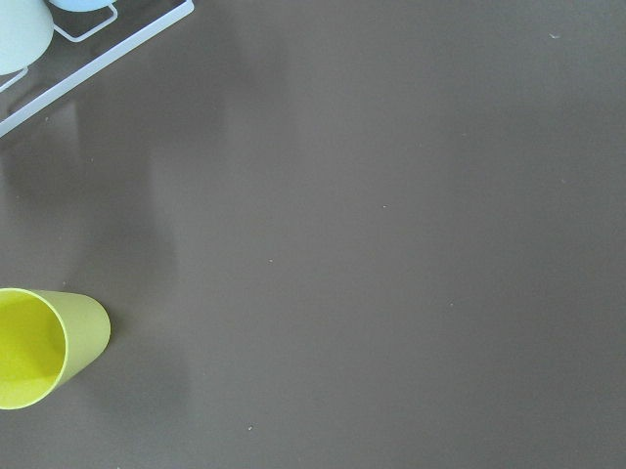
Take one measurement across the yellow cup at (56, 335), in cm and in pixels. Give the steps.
Actual size ≈ 6.4 cm
Endpoints: (56, 291), (56, 389)
Apparent size = 389 − 291 = 98 px
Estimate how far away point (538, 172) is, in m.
0.363
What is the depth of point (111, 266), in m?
0.362
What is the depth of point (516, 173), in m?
0.363
